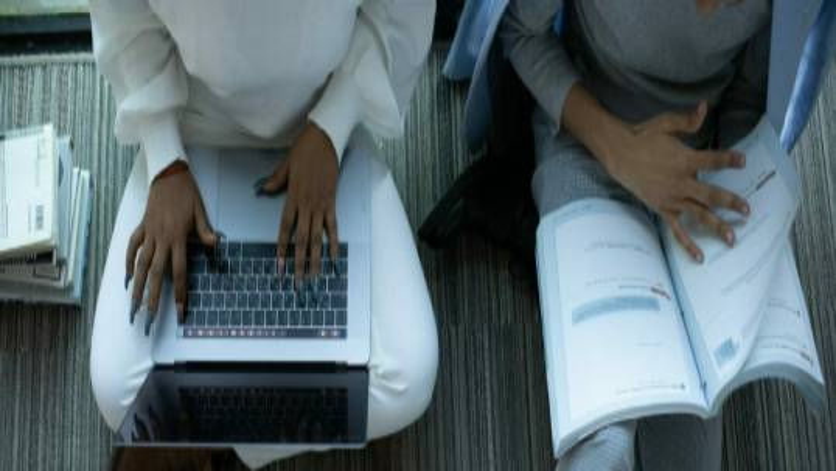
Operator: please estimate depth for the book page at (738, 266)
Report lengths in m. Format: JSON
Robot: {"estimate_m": 1.80}
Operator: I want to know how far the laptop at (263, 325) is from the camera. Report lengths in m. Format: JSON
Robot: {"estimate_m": 1.90}
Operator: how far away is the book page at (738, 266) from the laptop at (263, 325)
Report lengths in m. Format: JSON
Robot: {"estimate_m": 0.58}
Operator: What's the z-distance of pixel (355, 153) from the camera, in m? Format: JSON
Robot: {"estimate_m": 1.96}
